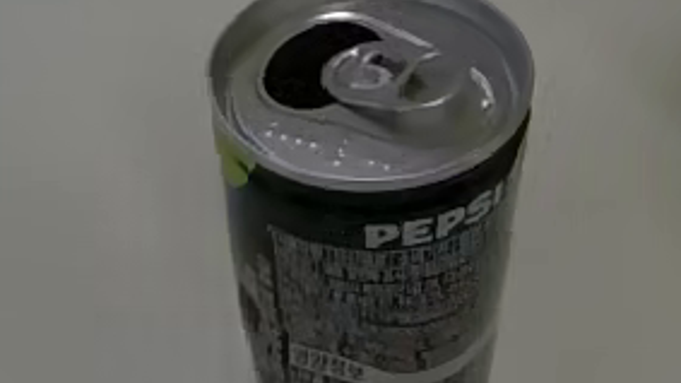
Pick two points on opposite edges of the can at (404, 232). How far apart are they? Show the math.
Physical size ≈ 4.7 cm
Edges: (232, 232), (508, 232)
Apparent size = 508 - 232 = 276 px
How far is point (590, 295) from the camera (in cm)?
24.4
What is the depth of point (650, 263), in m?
0.252
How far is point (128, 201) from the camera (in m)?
0.264
